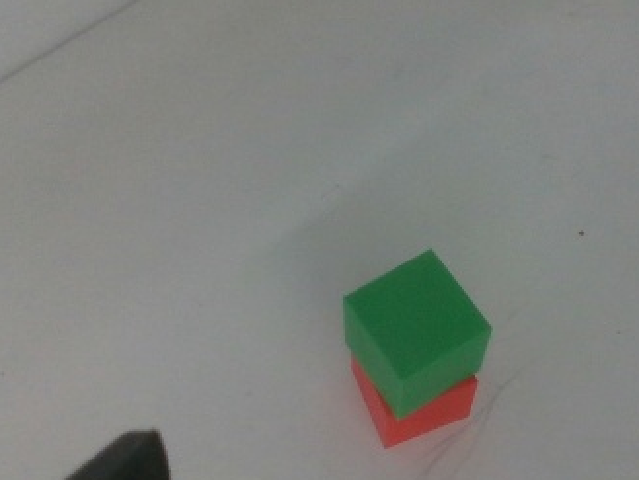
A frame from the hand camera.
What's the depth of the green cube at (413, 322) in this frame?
40.8 cm
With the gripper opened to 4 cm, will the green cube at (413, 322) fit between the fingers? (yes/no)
no
